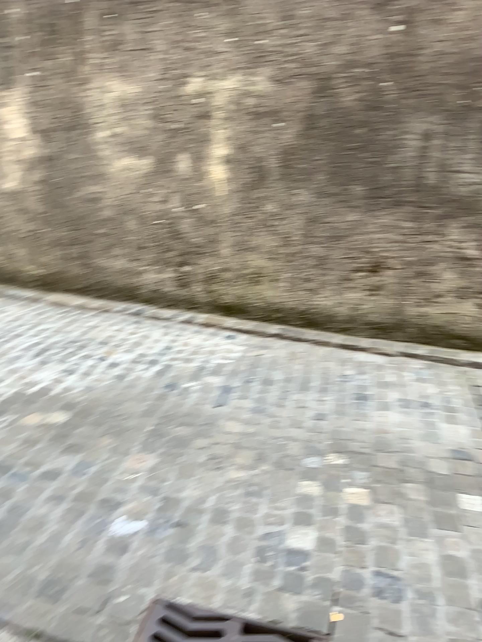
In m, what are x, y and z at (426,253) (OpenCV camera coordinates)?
(1.11, -0.40, 3.21)

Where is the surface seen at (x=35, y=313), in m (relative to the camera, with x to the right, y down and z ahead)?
(-1.50, -0.04, 3.87)

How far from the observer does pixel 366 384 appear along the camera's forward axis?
2.91m

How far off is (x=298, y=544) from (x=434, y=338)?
1.92 m

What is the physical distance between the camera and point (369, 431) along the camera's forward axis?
2.46 meters

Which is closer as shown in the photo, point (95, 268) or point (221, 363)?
point (221, 363)

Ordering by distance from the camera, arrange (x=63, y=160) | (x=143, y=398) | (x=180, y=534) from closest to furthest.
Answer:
(x=180, y=534) → (x=143, y=398) → (x=63, y=160)

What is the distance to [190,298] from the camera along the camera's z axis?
12.7ft

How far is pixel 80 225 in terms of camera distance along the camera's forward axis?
159 inches

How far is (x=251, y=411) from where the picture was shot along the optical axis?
8.61 feet

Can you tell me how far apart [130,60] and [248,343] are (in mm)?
2064

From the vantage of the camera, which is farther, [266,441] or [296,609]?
[266,441]

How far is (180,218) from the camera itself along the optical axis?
3.73 m

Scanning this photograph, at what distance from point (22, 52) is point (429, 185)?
9.86ft

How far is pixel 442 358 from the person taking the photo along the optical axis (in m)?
3.20

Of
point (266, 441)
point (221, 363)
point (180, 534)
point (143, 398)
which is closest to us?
point (180, 534)

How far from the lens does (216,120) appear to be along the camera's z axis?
137 inches

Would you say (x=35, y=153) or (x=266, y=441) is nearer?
(x=266, y=441)

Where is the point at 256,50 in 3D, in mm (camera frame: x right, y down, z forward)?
(87, -1657, 3291)

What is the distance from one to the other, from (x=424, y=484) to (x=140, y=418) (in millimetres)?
1291

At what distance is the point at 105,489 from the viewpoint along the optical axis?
6.77ft

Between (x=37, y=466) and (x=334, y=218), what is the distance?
7.27 ft

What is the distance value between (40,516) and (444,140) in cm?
278
